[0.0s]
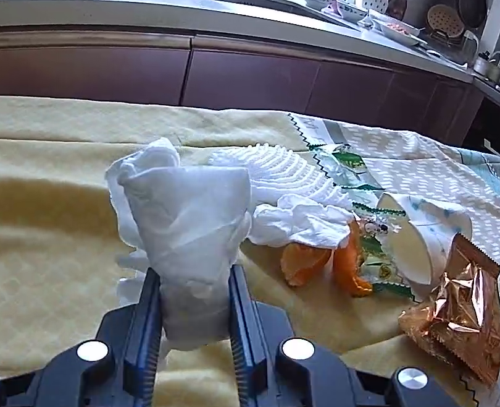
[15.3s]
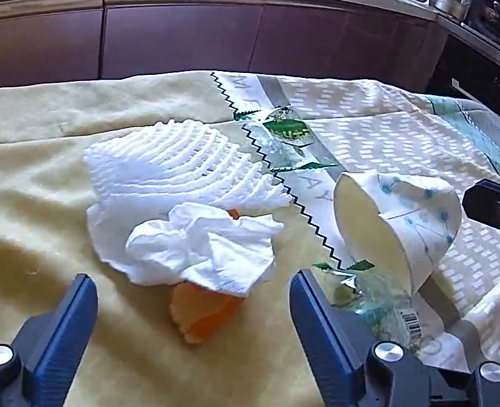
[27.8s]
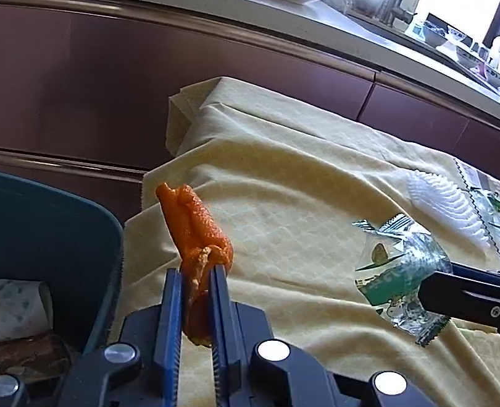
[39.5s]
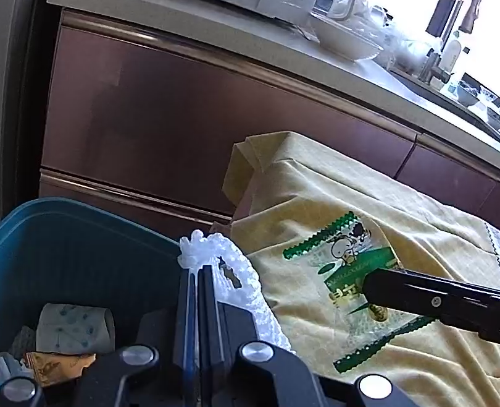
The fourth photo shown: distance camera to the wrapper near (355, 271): 19.0 centimeters
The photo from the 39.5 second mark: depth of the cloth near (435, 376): 25.8 centimeters
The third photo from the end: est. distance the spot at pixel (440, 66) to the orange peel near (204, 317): 161.5 centimeters
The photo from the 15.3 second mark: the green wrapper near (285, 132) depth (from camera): 30.1 centimeters
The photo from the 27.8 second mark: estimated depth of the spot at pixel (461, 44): 124.4 centimeters
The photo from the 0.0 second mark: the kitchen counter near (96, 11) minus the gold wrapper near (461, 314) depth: 25.0 centimeters
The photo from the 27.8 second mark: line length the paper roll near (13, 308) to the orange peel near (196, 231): 27.7 centimeters
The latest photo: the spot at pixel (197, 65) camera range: 59.2 centimeters
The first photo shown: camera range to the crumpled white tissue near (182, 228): 10.9 centimeters
